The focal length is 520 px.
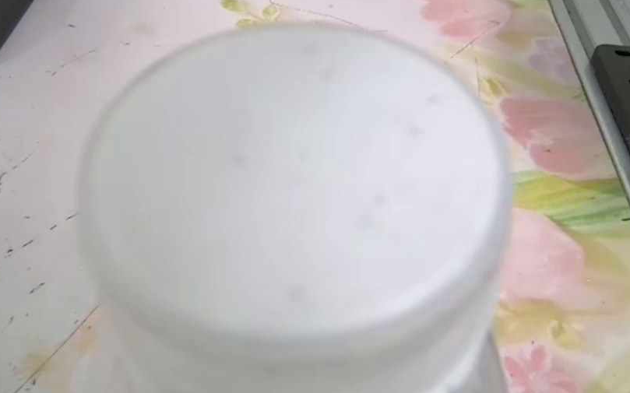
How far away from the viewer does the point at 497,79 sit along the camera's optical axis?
336mm

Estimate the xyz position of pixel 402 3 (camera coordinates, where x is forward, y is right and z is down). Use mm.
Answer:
(390, 67, -140)

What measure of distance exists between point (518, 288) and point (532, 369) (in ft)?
0.115

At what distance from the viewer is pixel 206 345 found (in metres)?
0.037

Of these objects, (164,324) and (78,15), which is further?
(78,15)

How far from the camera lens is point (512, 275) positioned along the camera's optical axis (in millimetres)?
244

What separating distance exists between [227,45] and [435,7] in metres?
0.373

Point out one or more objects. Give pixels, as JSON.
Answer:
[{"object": "white cap", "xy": [295, 219]}]

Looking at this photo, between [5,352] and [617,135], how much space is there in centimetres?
32.4

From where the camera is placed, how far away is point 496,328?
0.228m

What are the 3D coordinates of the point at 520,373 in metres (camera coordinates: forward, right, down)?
(0.216, 0.082, 0.065)

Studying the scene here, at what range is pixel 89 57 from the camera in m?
0.330

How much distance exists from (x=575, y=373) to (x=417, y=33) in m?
0.232

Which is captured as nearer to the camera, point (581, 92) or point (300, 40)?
point (300, 40)

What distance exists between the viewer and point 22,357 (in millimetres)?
210

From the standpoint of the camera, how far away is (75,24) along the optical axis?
352 mm

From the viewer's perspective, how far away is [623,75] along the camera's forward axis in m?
0.327

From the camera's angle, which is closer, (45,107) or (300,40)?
(300,40)
